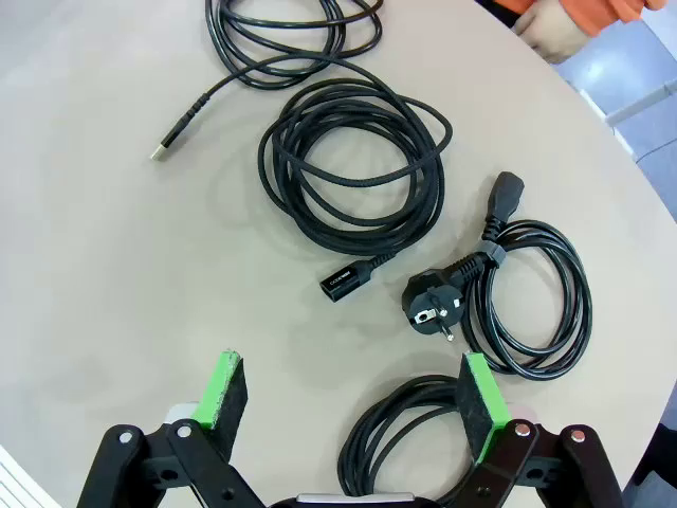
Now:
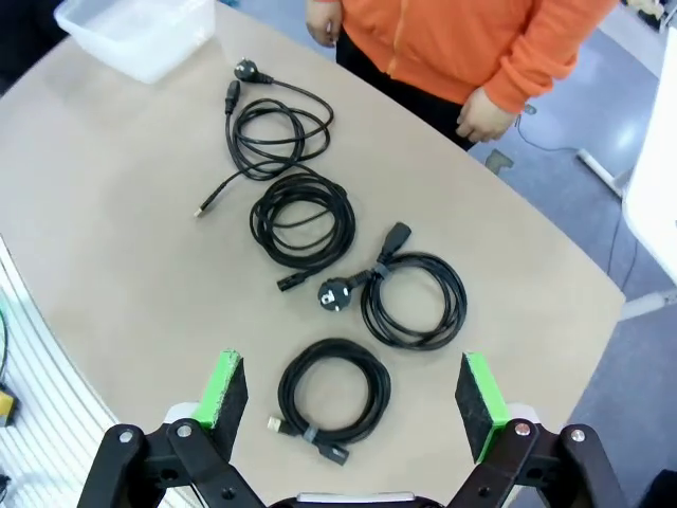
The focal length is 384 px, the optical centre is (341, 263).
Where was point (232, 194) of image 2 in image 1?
[219, 114]
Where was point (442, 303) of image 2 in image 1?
[561, 302]
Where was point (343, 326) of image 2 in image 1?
[434, 350]
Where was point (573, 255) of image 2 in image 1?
[671, 228]
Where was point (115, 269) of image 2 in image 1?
[20, 268]
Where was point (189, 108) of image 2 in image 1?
out of view
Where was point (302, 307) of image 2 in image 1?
[366, 324]
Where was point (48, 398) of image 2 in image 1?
out of view
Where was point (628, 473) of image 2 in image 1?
hidden
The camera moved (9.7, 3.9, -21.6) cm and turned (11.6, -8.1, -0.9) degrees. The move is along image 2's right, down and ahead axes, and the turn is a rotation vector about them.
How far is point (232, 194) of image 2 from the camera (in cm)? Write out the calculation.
Same point in image 1: (219, 114)
Lens distortion: too large to triangulate
Estimated depth ≈ 49.6 cm
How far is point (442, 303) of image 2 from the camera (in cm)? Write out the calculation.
Same point in image 1: (561, 302)
Lens distortion: too large to triangulate
Estimated depth ≈ 46.3 cm
